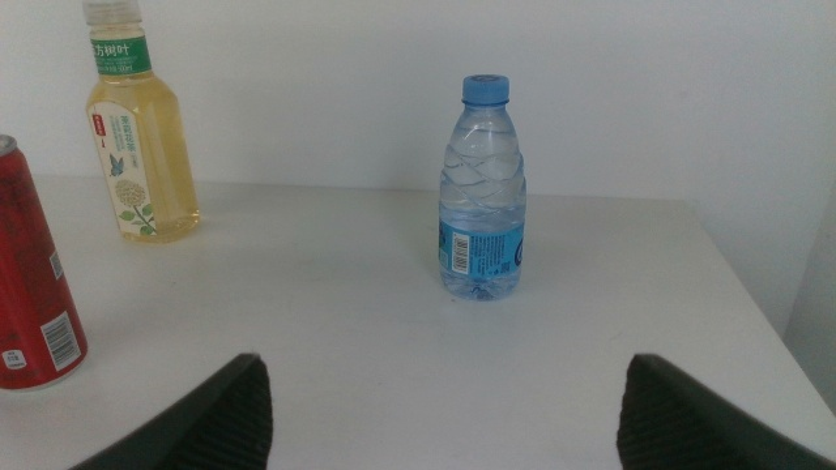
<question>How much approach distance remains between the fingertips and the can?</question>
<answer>21.0 cm.</answer>
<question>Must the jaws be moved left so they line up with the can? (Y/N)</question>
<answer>Y.</answer>
